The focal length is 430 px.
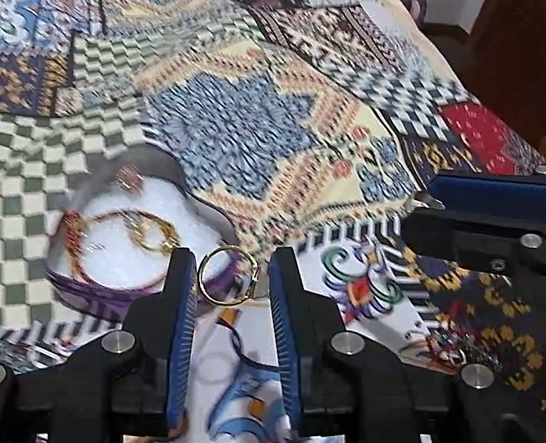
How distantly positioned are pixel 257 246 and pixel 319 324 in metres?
0.16

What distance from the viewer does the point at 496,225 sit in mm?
126

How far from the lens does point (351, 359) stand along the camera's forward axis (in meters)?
0.08

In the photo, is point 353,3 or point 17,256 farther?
point 353,3

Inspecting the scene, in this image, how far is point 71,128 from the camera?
28.9 cm

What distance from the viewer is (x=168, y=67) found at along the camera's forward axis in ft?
1.13

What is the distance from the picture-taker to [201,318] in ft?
0.73

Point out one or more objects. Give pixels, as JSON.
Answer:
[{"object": "gold ring", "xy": [227, 275]}]

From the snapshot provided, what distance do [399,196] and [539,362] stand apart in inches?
5.50

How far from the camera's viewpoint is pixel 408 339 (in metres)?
0.20

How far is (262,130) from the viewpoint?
1.002 ft

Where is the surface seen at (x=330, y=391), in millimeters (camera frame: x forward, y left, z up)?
(77, -11, -33)

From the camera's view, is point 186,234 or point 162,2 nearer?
point 186,234

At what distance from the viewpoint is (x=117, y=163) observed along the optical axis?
238 mm

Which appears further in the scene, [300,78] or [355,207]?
[300,78]

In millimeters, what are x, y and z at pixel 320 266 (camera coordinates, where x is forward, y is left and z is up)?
(219, -25, -24)

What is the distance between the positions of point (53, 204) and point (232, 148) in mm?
127
